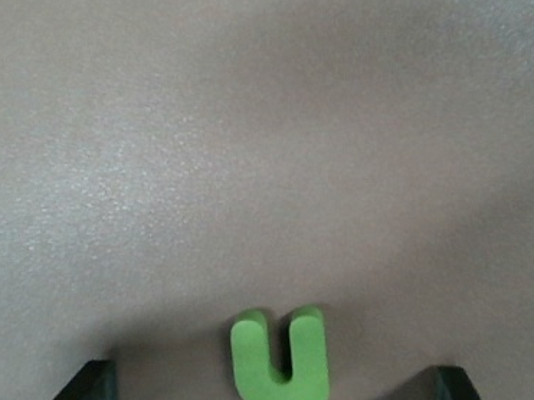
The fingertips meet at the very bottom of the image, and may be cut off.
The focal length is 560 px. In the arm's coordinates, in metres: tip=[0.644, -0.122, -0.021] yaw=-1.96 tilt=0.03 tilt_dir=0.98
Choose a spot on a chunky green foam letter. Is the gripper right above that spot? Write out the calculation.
Chunky green foam letter: pixel (272, 392)
Spot straight below the gripper: (276, 394)
Gap right in the picture ≈ 0.001 m
Gap up in the picture ≈ 0.012 m
Picture right, in the arm's axes = (cos(yaw), sin(yaw)) = (cos(-1.96), sin(-1.96)) = (-0.379, -0.925)
Picture up, in the arm's axes = (-sin(yaw), cos(yaw)) = (0.925, -0.379)
Move = gap right · picture right + gap up · picture up = 0.001 · (-0.379, -0.925) + 0.012 · (0.925, -0.379) = (0.011, -0.005) m
Target = tip + move = (0.644, -0.122) + (0.011, -0.005) = (0.655, -0.127) m
Length of the move = √(0.011² + (-0.005)²) = 0.012 m
Lined up (within 0.02 m)? 0.012 < 0.02, so yes
